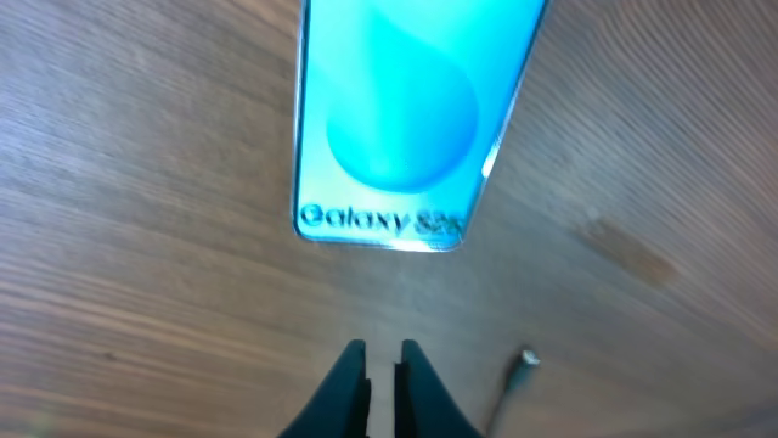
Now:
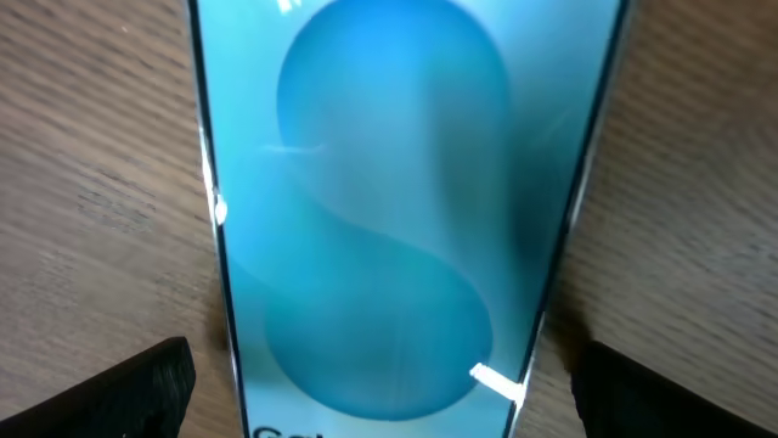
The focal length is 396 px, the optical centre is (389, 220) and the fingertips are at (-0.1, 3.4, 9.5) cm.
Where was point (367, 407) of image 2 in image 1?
[388, 179]
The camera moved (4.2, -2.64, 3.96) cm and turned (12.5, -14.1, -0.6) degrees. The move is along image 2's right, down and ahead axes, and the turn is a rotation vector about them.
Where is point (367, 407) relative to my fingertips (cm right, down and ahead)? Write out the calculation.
In image 1: (388, 179)
Lens distortion: small
Without the rotation = (388, 179) rotated by (-12.5, 14.1, 0.6) degrees = (488, 267)
Shift in y = 267 - 407 = -140 px
Pixels from centre = 267 - 220 = 47 px
Depth = (focal length × move down - pixels from centre × move ahead) / shift = (396 × (-2.64) - 47 × 3.96) / (-140) = (-1045.44 - 186.12) / (-140) = -1231.56 / (-140) = 8.8 cm
Right of the camera = (x - centre x) × depth / focal length = (367 - 389) × 8.8 / 396 = -0.5 cm
Down from the camera = (y - centre y) × depth / focal length = (407 - 220) × 8.8 / 396 = 4.2 cm
From the fingertips = (right, down, depth) - fingertips = (-0.5, 4.2, 8.8) - (-0.1, 3.4, 9.5) = (-0.4, 0.8, -0.7) cm
Is that point where the fingertips would close? yes
